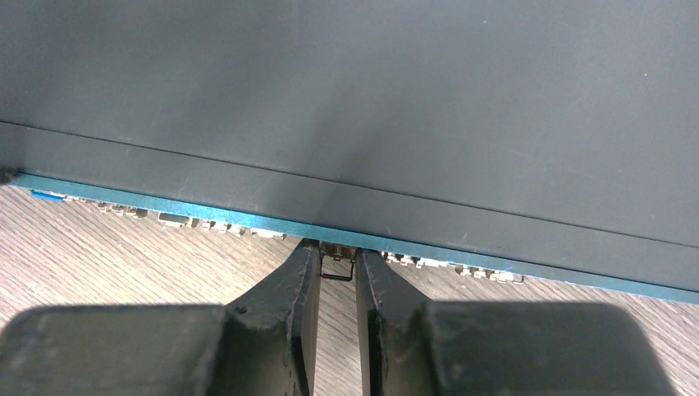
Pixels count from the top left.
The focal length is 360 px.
farther one between pixel (23, 196) and pixel (243, 151) = pixel (23, 196)
Distance (pixel (559, 195), pixel (325, 366)) (metres) = 0.123
pixel (559, 195) range from camera (metres) = 0.127
pixel (287, 56) distance from pixel (243, 151) (metres) = 0.035
depth to pixel (133, 261) (metres) = 0.161
pixel (325, 366)/pixel (287, 56) closer to camera = pixel (287, 56)
estimated 3D distance, pixel (131, 29) to pixel (133, 261) (metres) = 0.098
